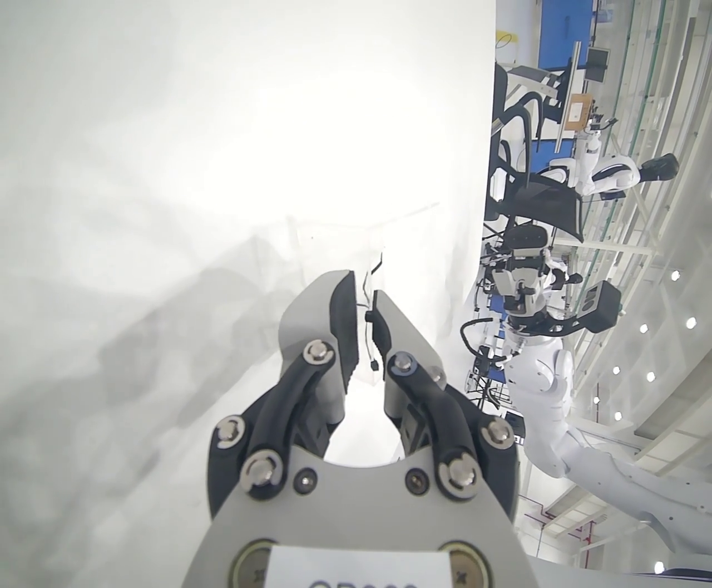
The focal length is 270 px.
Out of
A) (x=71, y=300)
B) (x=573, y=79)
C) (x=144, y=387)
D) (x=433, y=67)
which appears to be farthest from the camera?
(x=573, y=79)

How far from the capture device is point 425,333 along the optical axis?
369 mm

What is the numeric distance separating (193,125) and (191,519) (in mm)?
160

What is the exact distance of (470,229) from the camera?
1.525 feet

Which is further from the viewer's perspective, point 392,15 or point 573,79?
point 573,79

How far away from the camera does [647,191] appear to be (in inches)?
167.59

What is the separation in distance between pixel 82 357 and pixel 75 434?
0.024m

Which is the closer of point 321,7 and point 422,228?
point 321,7

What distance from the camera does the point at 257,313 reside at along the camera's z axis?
0.123 meters

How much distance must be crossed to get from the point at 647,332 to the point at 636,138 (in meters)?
3.388

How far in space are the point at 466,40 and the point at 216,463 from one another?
407 millimetres

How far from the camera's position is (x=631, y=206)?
4.515 meters

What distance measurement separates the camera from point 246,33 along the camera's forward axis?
0.286 feet

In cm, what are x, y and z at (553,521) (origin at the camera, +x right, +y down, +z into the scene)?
(404.2, 481.9, 517.9)

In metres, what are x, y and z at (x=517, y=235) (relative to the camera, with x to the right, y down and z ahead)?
(0.245, -0.093, 0.418)

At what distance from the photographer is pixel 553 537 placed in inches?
202.47

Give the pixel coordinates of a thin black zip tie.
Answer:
(375, 365)

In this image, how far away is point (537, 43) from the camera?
381.0 cm
